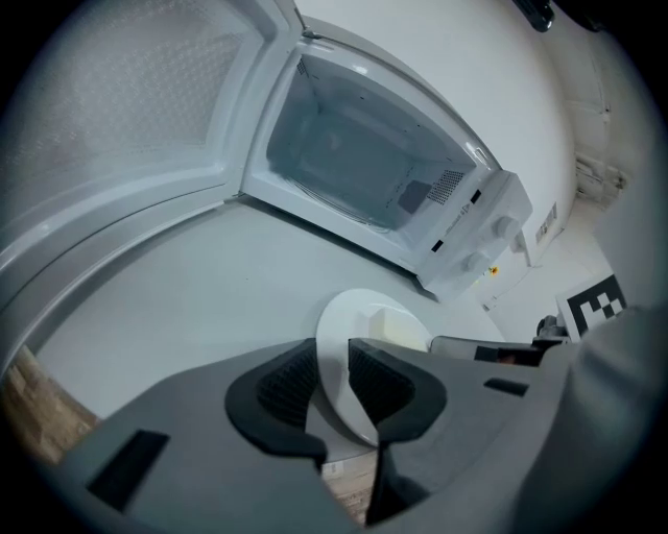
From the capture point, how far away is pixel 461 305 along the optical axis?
34.2 centimetres

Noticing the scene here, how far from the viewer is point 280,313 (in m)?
0.12

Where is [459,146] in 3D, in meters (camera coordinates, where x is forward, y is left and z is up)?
(0.149, -0.173, 0.162)

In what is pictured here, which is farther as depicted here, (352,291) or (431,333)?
(431,333)

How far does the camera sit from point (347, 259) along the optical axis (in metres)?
0.23

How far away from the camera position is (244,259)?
0.459ft

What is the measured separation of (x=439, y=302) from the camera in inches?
11.05

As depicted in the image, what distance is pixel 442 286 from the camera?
0.812ft

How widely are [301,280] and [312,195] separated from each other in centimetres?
13.8

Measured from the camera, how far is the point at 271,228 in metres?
0.20

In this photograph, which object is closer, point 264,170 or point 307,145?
point 264,170

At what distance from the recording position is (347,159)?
383 millimetres

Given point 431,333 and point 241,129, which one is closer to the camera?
point 241,129

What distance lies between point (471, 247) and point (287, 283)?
0.27 m

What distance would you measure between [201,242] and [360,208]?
28.8 centimetres

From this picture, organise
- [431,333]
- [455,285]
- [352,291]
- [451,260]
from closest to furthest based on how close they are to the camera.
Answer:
1. [352,291]
2. [431,333]
3. [451,260]
4. [455,285]

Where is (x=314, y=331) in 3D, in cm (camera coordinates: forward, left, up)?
(12.5, 1.5, -5.5)

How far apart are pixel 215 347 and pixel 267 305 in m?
0.05

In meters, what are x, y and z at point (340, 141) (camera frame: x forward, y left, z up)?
(0.355, -0.021, 0.330)

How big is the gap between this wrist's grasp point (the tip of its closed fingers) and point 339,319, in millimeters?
28

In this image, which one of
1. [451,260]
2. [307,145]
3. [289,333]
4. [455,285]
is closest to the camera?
[289,333]

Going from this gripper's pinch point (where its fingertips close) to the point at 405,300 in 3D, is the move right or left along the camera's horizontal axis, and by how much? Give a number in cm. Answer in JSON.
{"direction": "right", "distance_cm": 10.1}

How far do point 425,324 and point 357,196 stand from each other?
1.245 ft

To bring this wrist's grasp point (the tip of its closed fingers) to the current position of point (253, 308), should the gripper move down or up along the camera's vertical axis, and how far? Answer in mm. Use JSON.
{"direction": "up", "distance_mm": 21}

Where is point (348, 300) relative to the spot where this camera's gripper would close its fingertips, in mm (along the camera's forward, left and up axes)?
(41, -7, 19)

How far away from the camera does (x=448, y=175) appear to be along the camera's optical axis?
0.716ft

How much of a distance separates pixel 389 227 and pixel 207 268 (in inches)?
12.75
